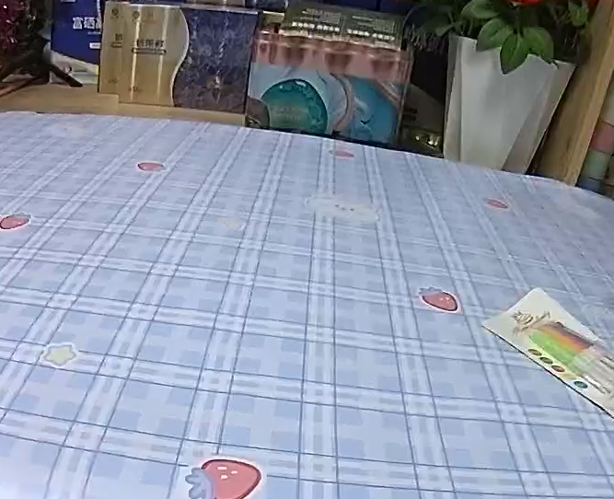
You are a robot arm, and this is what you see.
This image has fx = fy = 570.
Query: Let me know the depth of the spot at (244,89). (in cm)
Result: It's 85.6 centimeters away.
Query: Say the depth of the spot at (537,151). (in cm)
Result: About 75.1 centimeters.
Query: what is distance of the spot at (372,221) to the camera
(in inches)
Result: Approximately 18.8 inches.
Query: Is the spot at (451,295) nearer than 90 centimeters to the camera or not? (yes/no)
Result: yes
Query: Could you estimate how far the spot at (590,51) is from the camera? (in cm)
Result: That's 66.0 centimeters.
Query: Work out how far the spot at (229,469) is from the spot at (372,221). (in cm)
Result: It's about 29.5 centimeters.
